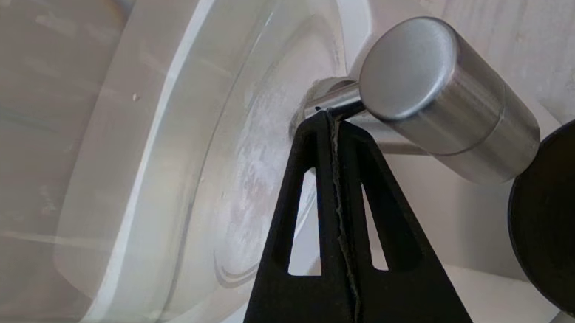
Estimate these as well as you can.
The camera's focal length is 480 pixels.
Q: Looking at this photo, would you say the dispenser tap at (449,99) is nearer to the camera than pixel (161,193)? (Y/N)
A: Y
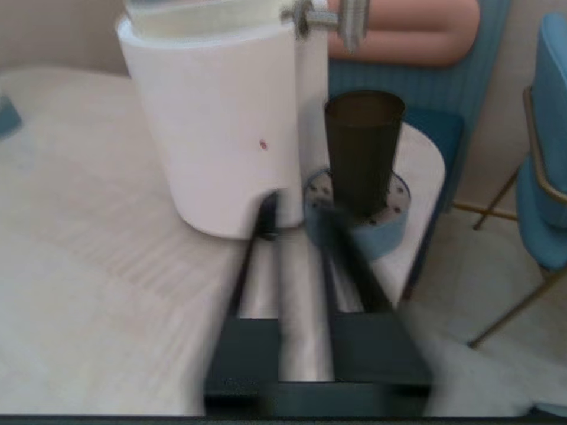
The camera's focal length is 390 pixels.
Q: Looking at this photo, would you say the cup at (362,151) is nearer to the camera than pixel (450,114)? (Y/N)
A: Y
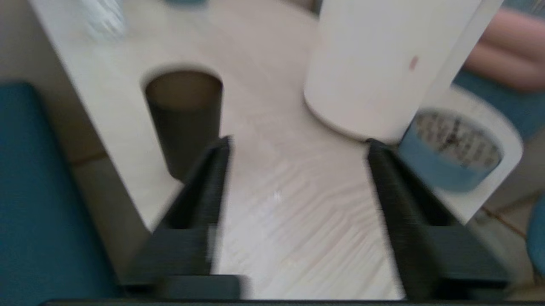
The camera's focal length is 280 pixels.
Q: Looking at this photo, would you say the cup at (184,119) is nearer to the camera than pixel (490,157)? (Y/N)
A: Y
